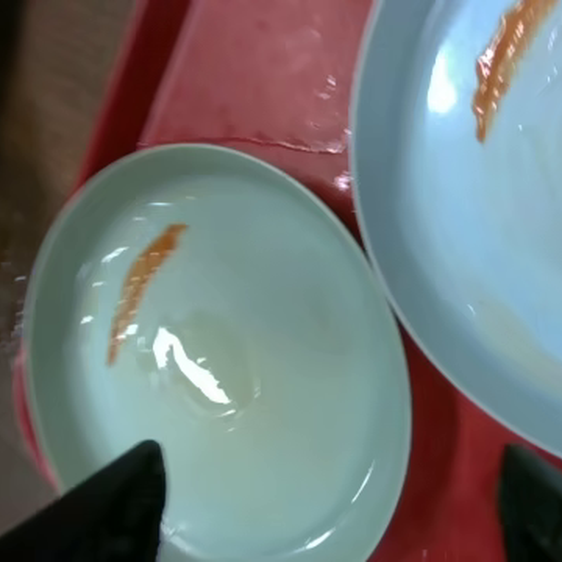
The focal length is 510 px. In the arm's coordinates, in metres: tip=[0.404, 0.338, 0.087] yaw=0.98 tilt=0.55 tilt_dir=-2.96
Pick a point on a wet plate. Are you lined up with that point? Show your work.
Wet plate: pixel (213, 341)
Where the gripper would land: (432, 368)
Gap right in the image ≈ -0.095 m
Gap up in the image ≈ 0.003 m
Image right, in the arm's axes = (cos(yaw), sin(yaw)) = (cos(0.98), sin(0.98)) = (0.557, 0.830)
Image up, in the arm's axes = (-sin(yaw), cos(yaw)) = (-0.830, 0.557)
Move = gap right × image right + gap up × image up = -0.095 × (0.557, 0.830) + 0.003 × (-0.830, 0.557) = (-0.055, -0.077) m
Target = tip + move = (0.404, 0.338) + (-0.055, -0.077) = (0.349, 0.261) m
Distance to move = √((-0.055)² + (-0.077)²) = 0.095 m
Lined up (within 0.02 m)? 0.095 ≥ 0.02, so no
